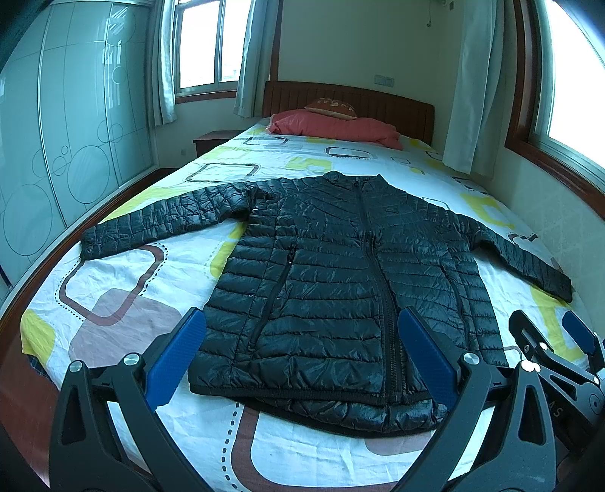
dist point [164, 99] to the flat black quilted puffer jacket at [340, 288]? [meters] No need to be exact. Tell me briefly.

roughly 2.5 m

Guess how far point [201, 87] is from the lens. [meters] No need to be exact. Tell me briefly.

Roughly 1.8 m from the viewpoint.

At what distance from the camera does point [156, 118] appear? [meters] No need to be exact. Tell me briefly.

I'd say 1.8 m.

Depth-wise, the flat black quilted puffer jacket at [340, 288] or point [333, 406]: which comes first? Tell me briefly.

Point [333, 406] is nearer.

What's the range from the camera to point [164, 99]? [meters] No need to be exact. Tell me briefly.

1.7 m or so.

What's the length of the vector from point [303, 151] to point [359, 96]? [meters] No need to be exact. Tell me briefly.

I'd say 1.1 m.

Depth estimate for point [243, 290], please. [meters] No need to be exact. Tell me briefly.

0.3 m or so.

Which object, point [303, 151] or point [359, 96], has more distance to the camera? Tell me briefly.

Point [359, 96], by depth.

